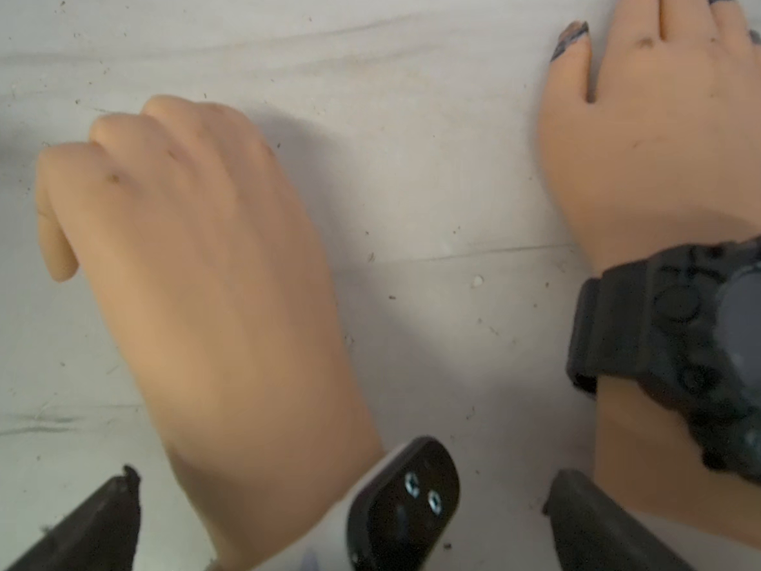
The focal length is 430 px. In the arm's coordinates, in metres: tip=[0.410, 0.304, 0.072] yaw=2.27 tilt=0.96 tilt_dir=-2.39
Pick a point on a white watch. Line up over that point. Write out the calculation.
White watch: at (349, 568)
Where the gripper would land: (342, 497)
Offset right in the picture ≈ 0.002 m
Offset up in the picture ≈ -0.011 m
Picture right, in the arm's axes = (cos(yaw), sin(yaw)) = (cos(2.27), sin(2.27)) = (-0.644, 0.765)
Picture up, in the arm's axes = (-sin(yaw), cos(yaw)) = (-0.765, -0.644)
Move = offset right × picture right + offset up × picture up = 0.002 × (-0.644, 0.765) + (-0.011) × (-0.765, -0.644) = (0.007, 0.009) m
Goal = tip + move = (0.410, 0.304) + (0.007, 0.009) = (0.417, 0.313) m
Distance to move = √(0.007² + 0.009²) = 0.011 m
Lined up before the move (within 0.02 m)? 0.011 < 0.02, so yes
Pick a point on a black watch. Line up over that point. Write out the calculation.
Black watch: at (749, 331)
Where the gripper would land: (342, 497)
Offset right in the picture ≈ 0.088 m
Offset up in the picture ≈ 0.030 m
Picture right, in the arm's axes = (cos(yaw), sin(yaw)) = (cos(2.27), sin(2.27)) = (-0.644, 0.765)
Picture up, in the arm's axes = (-sin(yaw), cos(yaw)) = (-0.765, -0.644)
Move = offset right × picture right + offset up × picture up = 0.088 × (-0.644, 0.765) + 0.030 × (-0.765, -0.644) = (-0.080, 0.048) m
Goal = tip + move = (0.410, 0.304) + (-0.080, 0.048) = (0.330, 0.352) m
Distance to move = √((-0.080)² + 0.048²) = 0.093 m
Lined up before the move (within 0.02 m)? 0.093 ≥ 0.02, so no
